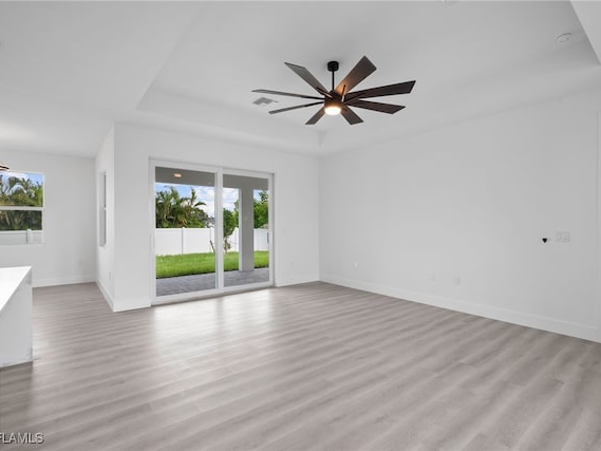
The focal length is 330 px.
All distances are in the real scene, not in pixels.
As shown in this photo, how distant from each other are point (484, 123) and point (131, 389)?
4970mm

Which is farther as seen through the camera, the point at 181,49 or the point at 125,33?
the point at 181,49

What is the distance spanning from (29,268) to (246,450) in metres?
2.61

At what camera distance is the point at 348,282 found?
21.0ft

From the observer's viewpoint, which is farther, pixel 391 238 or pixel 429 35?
pixel 391 238

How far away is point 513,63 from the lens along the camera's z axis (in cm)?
352

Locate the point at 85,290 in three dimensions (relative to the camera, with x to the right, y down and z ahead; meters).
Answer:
(-4.01, 1.22, 6.17)

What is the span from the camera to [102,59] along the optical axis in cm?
296

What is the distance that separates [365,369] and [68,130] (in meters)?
5.53

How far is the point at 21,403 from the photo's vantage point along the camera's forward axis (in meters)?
2.34

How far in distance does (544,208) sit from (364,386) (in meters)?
3.10

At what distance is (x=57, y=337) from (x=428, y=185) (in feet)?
17.2

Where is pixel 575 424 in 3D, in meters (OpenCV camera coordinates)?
(1.75, 1.26, 2.03)

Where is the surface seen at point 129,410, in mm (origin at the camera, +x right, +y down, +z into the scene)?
(-1154, 1249, 2230)

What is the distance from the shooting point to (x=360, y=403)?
2.28 meters

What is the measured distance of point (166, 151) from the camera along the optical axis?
16.7ft

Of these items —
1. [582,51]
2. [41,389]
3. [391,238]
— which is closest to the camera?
[41,389]

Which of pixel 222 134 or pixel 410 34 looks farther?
pixel 222 134

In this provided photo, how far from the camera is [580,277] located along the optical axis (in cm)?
357

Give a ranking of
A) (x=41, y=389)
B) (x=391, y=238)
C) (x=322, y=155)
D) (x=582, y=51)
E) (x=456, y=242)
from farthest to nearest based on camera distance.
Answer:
(x=322, y=155) → (x=391, y=238) → (x=456, y=242) → (x=582, y=51) → (x=41, y=389)

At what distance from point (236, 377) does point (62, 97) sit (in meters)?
3.72

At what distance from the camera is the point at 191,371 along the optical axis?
281 cm

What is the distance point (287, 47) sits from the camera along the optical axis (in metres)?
3.16
